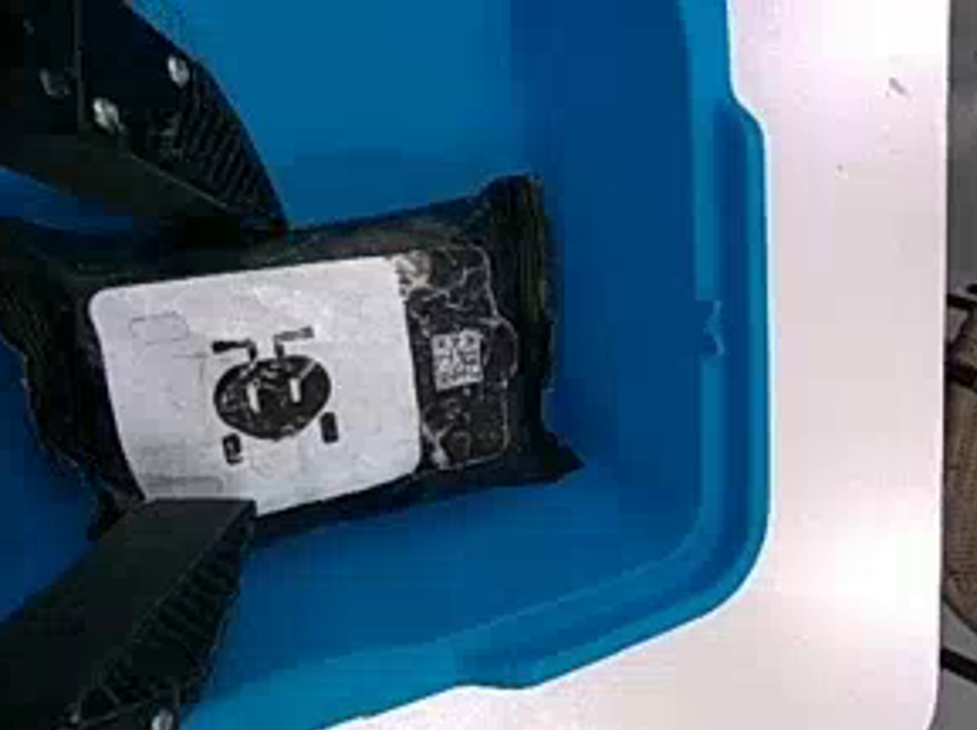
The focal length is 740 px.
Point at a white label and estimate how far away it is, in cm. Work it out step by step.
Pixel: (258, 356)
Opposite edges: (113, 410), (411, 371)
Apparent span = sqrt((411 - 113)**2 + (410 - 371)**2) = 301 px
Real span ~ 6.6 cm
Depth = focal length * real span / apparent span = 740 * 6.6 / 301 = 16.2 cm
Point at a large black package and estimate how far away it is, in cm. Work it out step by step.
Pixel: (302, 373)
Opposite edges: (29, 383), (548, 344)
Apparent span = sqrt((548 - 29)**2 + (383 - 344)**2) = 520 px
Real span ~ 12.3 cm
Depth = focal length * real span / apparent span = 740 * 12.3 / 520 = 17.5 cm
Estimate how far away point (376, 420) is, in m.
0.181
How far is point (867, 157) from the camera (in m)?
0.293
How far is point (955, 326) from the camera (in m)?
1.541
